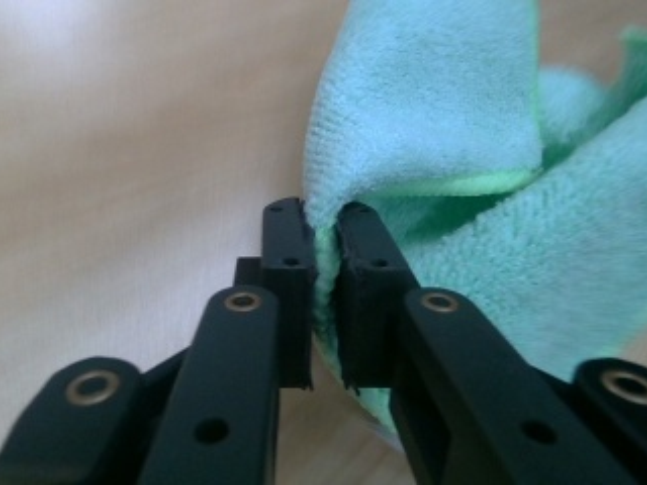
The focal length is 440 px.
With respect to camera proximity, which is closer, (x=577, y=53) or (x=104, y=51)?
(x=104, y=51)

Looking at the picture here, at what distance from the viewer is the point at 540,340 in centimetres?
14.2

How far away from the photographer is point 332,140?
0.122 m

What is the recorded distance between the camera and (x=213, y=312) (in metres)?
0.073

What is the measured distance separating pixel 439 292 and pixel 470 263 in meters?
0.059

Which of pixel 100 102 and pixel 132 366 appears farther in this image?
pixel 100 102

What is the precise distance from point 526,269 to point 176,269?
10.9 centimetres

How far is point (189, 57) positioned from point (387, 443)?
160 millimetres

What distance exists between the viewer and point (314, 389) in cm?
13.2

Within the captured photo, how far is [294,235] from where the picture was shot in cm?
9.9

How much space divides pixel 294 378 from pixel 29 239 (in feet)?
0.319

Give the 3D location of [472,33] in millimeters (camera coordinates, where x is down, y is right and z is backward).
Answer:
(-71, 50, -152)

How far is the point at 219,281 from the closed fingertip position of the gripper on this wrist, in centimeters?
4.5

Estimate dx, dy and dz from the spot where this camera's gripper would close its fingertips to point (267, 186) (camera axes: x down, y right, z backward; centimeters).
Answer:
(-1.6, -1.6, -5.1)

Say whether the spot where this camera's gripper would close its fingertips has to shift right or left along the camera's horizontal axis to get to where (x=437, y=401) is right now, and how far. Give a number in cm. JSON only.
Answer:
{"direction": "right", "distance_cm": 2.1}

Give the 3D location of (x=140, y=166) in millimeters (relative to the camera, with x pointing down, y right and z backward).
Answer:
(-26, -64, -148)

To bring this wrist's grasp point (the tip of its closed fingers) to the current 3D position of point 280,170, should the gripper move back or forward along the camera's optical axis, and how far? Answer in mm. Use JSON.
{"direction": "forward", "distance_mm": 55}

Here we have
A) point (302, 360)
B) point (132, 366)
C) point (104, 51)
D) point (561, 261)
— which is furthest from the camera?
point (104, 51)

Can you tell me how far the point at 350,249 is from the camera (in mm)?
94

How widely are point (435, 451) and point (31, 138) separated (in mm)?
154

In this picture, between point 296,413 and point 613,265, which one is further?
point 613,265

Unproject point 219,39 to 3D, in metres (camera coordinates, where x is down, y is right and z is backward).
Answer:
(-0.087, -0.045, -0.185)

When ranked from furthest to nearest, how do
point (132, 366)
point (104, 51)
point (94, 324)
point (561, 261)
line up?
point (104, 51) → point (561, 261) → point (94, 324) → point (132, 366)

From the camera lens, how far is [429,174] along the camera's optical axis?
0.138 meters

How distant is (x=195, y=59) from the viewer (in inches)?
6.93

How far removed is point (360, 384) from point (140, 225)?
0.091 m

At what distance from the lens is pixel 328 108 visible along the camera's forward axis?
12.6 cm
